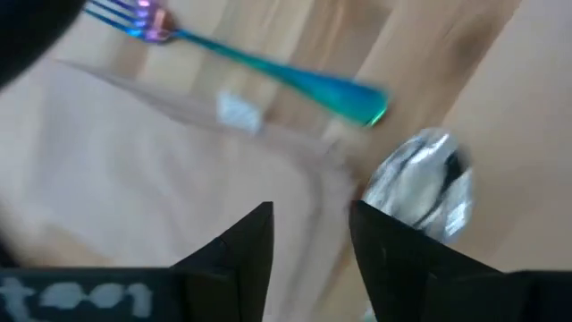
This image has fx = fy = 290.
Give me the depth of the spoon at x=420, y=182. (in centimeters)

Close to 12.1 centimeters.

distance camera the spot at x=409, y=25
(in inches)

Roughly 5.0 inches.

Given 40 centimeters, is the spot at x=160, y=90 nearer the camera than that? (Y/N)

Y

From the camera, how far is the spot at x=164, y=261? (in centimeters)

Its depth is about 18.6 centimeters.

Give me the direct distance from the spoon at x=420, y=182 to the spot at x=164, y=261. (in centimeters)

I get 16.0 centimeters.

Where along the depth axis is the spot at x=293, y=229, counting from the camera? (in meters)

About 0.151 meters from the camera.

